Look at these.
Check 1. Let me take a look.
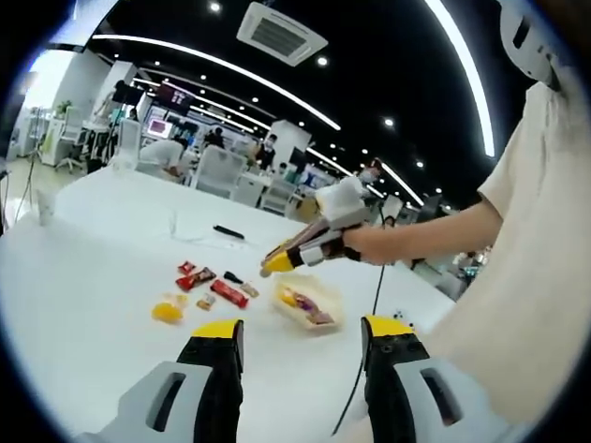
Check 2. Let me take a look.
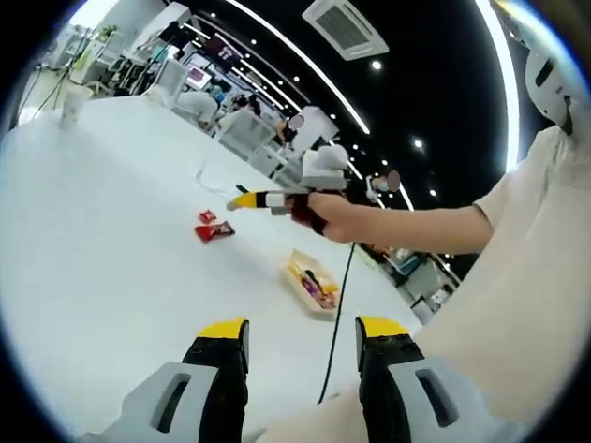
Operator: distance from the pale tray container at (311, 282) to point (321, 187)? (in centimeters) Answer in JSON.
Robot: {"answer_cm": 27}
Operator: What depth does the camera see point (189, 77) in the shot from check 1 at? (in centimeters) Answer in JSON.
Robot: {"answer_cm": 380}
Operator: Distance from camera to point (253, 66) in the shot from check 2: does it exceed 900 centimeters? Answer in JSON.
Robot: {"answer": false}
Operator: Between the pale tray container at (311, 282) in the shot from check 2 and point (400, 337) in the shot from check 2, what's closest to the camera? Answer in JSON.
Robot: {"answer": "point (400, 337) in the shot from check 2"}
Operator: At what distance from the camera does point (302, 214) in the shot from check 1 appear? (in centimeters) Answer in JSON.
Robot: {"answer_cm": 469}
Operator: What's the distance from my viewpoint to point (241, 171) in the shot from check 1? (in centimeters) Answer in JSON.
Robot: {"answer_cm": 202}
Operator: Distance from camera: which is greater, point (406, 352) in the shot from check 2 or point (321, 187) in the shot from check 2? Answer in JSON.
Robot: {"answer": "point (321, 187) in the shot from check 2"}
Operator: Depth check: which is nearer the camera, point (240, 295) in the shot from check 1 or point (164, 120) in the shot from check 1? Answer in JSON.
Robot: {"answer": "point (240, 295) in the shot from check 1"}
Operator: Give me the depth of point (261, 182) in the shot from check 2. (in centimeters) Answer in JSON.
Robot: {"answer_cm": 101}
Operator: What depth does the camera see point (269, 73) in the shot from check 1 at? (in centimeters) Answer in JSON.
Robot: {"answer_cm": 317}
